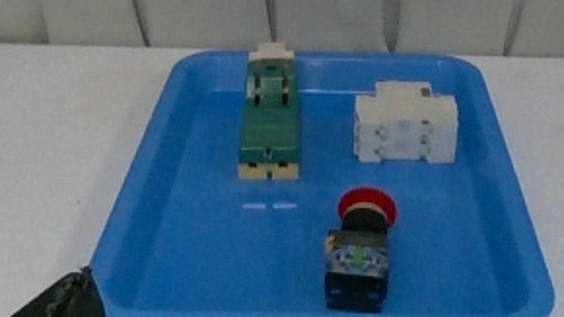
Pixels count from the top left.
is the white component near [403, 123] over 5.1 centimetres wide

yep

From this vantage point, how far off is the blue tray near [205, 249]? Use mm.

502 millimetres

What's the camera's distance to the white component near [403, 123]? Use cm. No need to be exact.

58 centimetres

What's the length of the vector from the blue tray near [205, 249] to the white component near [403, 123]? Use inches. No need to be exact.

7 inches

